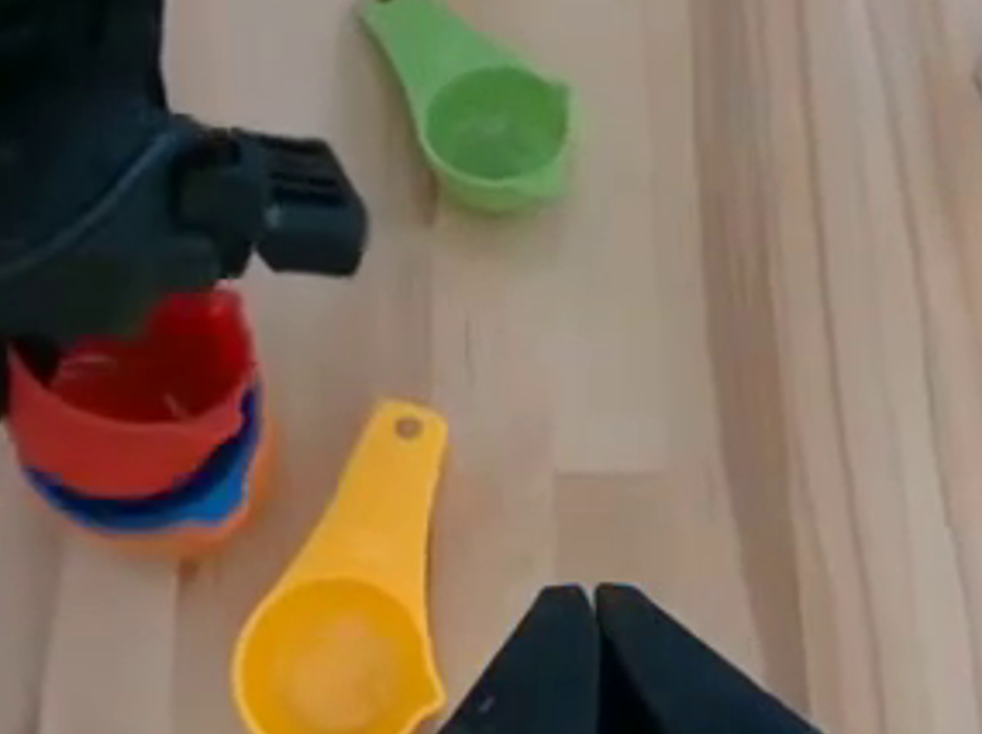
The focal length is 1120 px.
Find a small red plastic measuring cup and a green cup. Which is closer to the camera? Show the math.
Small red plastic measuring cup: pixel (132, 415), depth ≈ 34.0 cm
Green cup: pixel (491, 108), depth ≈ 46.2 cm
Comparison: 34.0 < 46.2
Answer: small red plastic measuring cup
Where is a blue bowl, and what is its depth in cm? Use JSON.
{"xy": [208, 497], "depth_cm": 35.7}
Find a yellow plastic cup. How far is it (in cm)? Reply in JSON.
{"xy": [339, 684], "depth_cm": 38.3}
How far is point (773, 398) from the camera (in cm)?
44.7
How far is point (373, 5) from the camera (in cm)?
47.9
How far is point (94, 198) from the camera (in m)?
0.239
